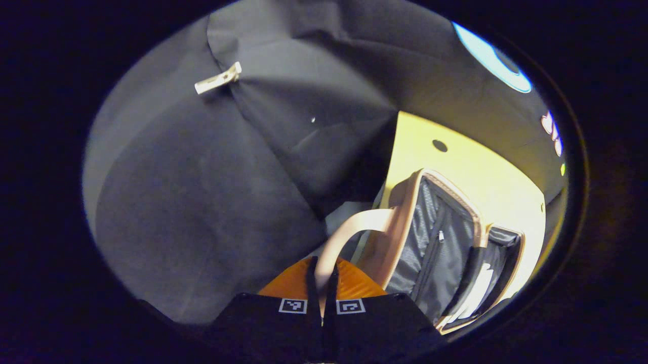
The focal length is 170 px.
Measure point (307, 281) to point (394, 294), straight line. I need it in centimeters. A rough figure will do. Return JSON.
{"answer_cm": 5}

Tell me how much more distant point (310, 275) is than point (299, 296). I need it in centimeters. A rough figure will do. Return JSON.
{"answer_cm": 3}

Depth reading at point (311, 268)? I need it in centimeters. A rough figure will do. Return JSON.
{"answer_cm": 11}

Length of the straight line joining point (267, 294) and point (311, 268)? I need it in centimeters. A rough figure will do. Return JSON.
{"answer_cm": 5}

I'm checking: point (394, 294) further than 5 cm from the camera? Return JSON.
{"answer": true}

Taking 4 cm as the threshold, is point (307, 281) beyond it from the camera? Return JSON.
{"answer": true}

